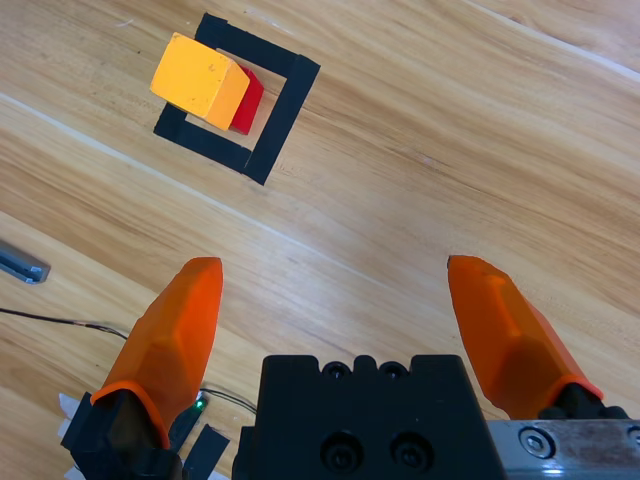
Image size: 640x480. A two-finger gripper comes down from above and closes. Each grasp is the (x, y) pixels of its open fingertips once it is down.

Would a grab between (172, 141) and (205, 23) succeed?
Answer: Yes

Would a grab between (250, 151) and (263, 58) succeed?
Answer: No

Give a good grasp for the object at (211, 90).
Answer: [[158, 62], [266, 109]]

